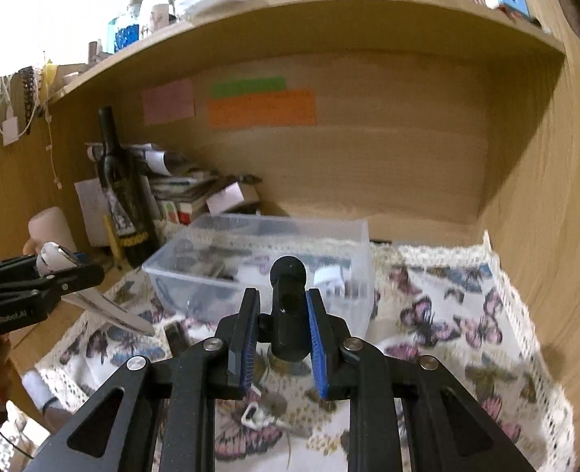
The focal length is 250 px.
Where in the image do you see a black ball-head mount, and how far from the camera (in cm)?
[287, 304], 11.1 cm

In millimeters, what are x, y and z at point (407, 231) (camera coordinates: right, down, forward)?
(221, -9, 435)

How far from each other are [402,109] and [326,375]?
0.406 metres

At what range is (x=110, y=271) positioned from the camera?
38.9 centimetres

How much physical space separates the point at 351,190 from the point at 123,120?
21.70 inches

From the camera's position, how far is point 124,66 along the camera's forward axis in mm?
223

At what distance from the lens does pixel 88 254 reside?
407 millimetres

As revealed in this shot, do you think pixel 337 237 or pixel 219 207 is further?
pixel 219 207

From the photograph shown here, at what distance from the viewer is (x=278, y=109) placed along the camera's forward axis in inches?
15.51

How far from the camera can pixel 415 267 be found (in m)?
0.352

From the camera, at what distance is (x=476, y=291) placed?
28.6 centimetres

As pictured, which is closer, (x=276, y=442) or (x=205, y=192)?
(x=276, y=442)

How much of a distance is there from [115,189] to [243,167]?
241 mm

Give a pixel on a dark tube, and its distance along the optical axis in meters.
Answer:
(177, 334), 0.250 meters

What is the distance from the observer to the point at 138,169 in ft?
1.237

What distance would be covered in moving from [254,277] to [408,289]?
0.719ft

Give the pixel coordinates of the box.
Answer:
(351,292)

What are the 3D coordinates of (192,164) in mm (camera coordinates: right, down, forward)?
(-196, -146, 467)

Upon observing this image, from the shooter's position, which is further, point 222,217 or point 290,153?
point 290,153

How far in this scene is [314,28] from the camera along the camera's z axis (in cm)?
21.2
